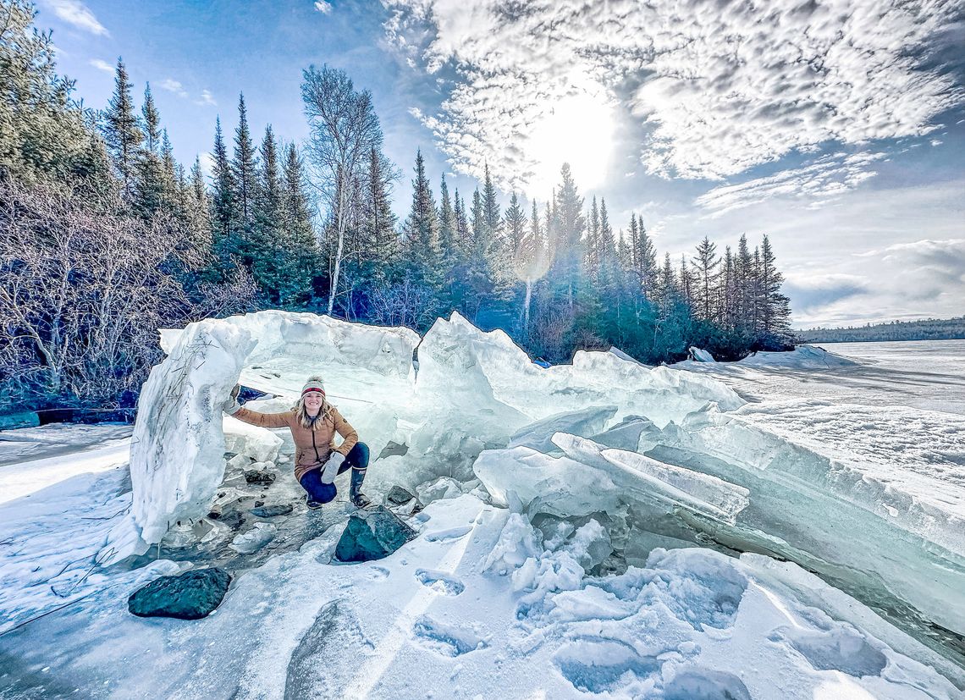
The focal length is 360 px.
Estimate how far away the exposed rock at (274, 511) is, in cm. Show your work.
Edge pixels: (250, 511), (292, 510)
Real size: about 38.3 cm
Size in the image = sqrt((292 - 250)^2 + (511 - 510)^2) = 42 px
Distance from the camera = focal length * real size / size in the image = 360 * 38.3 / 42 = 328.3 cm
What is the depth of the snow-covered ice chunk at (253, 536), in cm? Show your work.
Edge pixels: (235, 551), (274, 524)
Real size: about 37.2 cm
Size in the image = sqrt((274 - 235)^2 + (551 - 524)^2) = 47 px
Distance from the camera = focal length * real size / size in the image = 360 * 37.2 / 47 = 284.9 cm
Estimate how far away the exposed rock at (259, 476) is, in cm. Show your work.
Edge pixels: (243, 474), (275, 477)
Real size: about 35.9 cm
Size in the image = sqrt((275 - 243)^2 + (477 - 474)^2) = 32 px
Distance from the camera = focal length * real size / size in the image = 360 * 35.9 / 32 = 403.9 cm
